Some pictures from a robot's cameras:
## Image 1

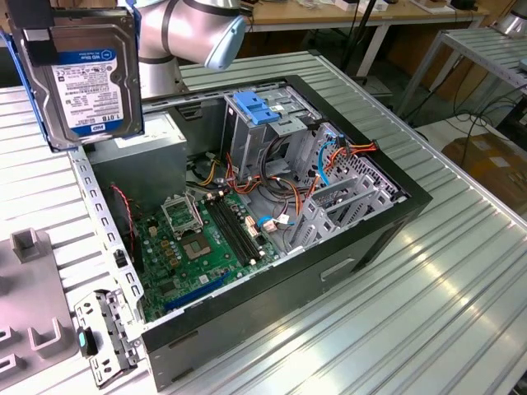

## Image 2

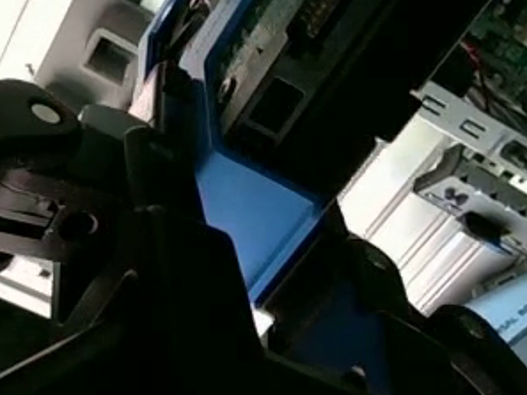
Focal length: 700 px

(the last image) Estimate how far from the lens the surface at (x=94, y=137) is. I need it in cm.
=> 11.8 cm
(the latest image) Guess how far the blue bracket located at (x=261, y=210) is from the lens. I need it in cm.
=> 13.1 cm
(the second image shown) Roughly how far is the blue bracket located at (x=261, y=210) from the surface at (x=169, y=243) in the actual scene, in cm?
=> 4.2 cm
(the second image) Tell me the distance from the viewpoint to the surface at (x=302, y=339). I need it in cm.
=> 12.6 cm
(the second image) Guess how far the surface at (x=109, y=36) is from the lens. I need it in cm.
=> 40.6 cm
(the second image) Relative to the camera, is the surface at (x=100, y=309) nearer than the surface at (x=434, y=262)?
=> Yes
